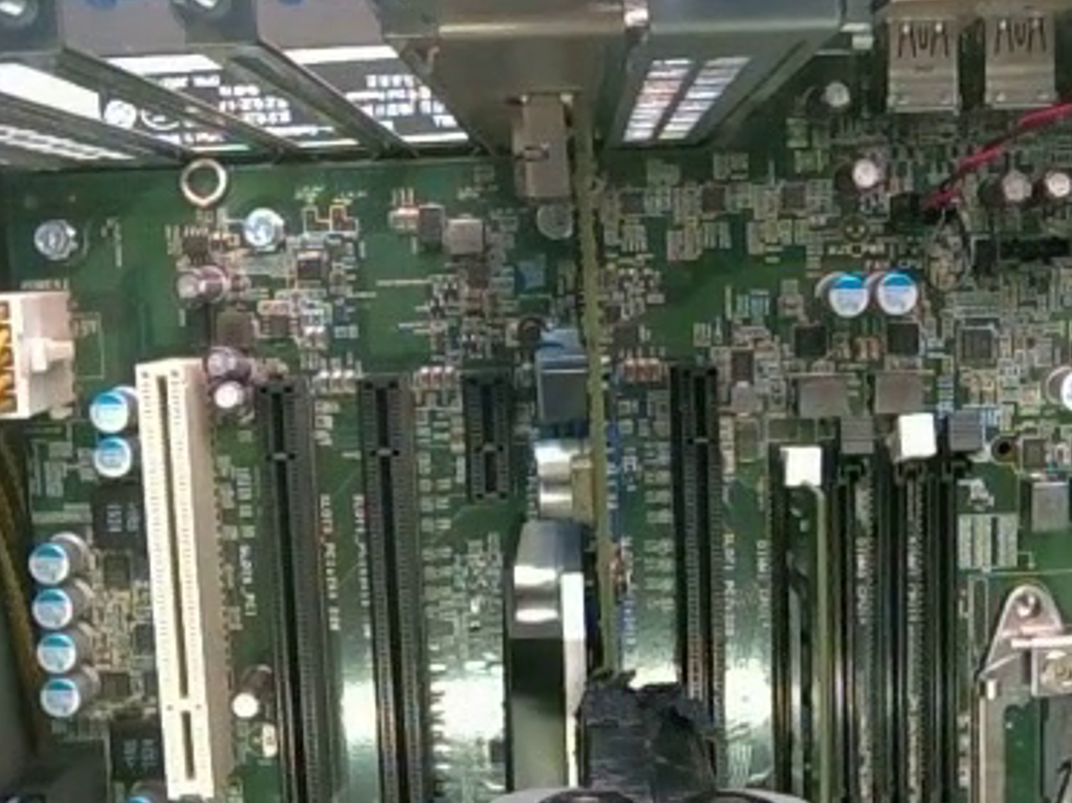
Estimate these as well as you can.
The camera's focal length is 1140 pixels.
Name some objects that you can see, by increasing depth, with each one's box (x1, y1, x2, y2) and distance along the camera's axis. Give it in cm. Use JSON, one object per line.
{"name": "white expansion slot", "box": [136, 358, 231, 797], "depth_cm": 21.8}
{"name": "black memory slot", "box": [462, 373, 514, 503], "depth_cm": 22.7}
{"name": "black memory slot", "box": [670, 364, 725, 719], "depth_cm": 22.8}
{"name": "black memory slot", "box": [771, 451, 818, 797], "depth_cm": 22.9}

